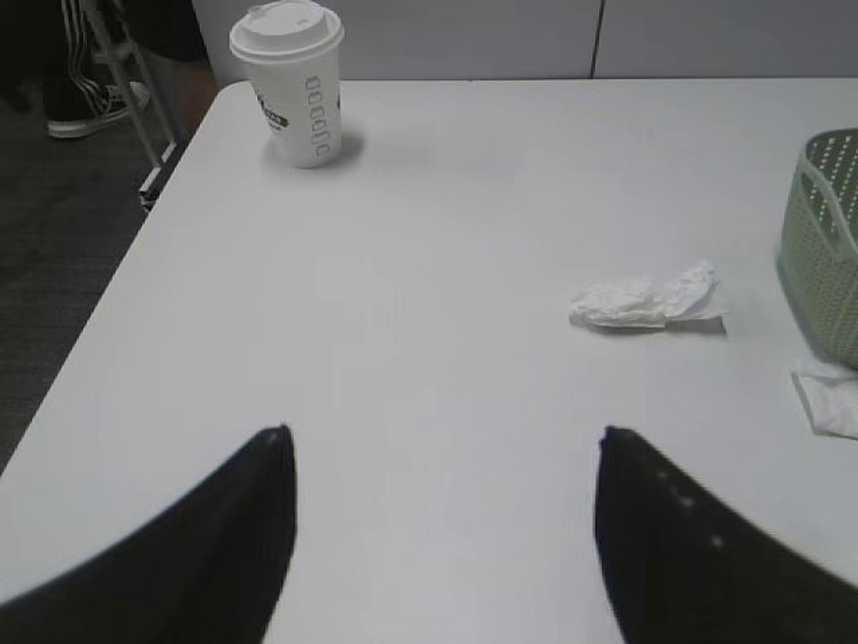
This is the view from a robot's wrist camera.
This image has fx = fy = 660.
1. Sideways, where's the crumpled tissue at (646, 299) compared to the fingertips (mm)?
146 mm right.
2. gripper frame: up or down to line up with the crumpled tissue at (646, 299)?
Down.
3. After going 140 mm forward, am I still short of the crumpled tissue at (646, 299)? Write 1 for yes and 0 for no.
1
